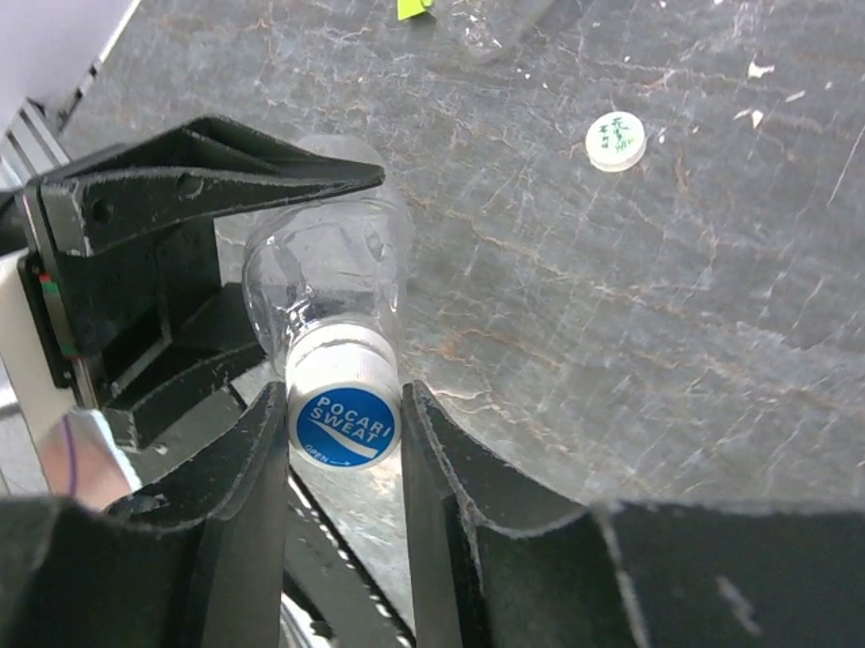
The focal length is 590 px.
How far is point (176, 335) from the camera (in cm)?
24.3
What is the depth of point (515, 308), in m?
0.34
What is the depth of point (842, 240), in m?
0.27
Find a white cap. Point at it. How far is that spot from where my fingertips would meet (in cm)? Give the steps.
Where the fingertips would meet: at (347, 391), depth: about 15.0 cm
White cap: at (342, 381), depth: about 13.4 cm
Forward = object depth - fingertip depth = 13.4 - 15.0 = -1.6 cm
Right of the fingertips: about -0.1 cm
Down from the fingertips: about -0.4 cm
Straight-line distance = sqrt(forward^2 + right^2 + down^2) = sqrt((-1.6)^2 + (-0.1)^2 + (-0.4)^2) = 1.7 cm
